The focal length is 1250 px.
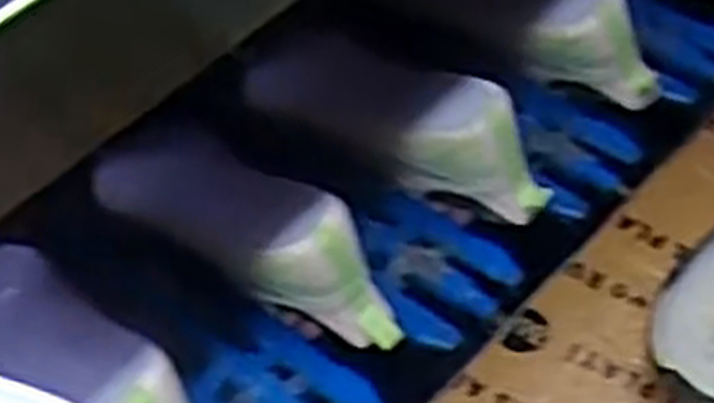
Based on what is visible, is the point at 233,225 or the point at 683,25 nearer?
the point at 233,225

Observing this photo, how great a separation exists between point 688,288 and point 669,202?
0.09 meters

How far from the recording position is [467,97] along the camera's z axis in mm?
759

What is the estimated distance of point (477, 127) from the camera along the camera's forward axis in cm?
74.8

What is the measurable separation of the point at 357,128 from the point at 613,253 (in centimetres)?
18.5

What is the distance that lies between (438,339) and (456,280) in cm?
4.0

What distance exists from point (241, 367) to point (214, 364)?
0.02 metres

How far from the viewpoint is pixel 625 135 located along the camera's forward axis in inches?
33.02

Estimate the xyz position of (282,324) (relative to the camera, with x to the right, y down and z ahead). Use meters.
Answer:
(-0.048, 0.078, 0.801)

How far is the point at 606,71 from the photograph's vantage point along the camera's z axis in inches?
31.35

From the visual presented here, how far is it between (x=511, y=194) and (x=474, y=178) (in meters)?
0.03

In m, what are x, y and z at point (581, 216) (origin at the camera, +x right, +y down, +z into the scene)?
(0.148, 0.010, 0.814)

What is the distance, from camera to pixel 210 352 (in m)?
0.78

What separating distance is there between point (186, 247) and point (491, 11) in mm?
250

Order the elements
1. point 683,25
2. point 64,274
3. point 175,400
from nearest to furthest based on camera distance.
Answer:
point 175,400 → point 64,274 → point 683,25

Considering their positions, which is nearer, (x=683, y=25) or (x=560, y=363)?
(x=560, y=363)

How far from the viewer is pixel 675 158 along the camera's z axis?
789 mm

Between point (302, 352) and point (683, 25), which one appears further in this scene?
point (683, 25)

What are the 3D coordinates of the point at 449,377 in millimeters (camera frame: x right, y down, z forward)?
(57, 109, 771)

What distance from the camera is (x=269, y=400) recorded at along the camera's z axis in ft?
2.50

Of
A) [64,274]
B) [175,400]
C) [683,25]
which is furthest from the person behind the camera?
[683,25]

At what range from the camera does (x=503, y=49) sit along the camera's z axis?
2.711 feet

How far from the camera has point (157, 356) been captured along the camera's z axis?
0.70 metres
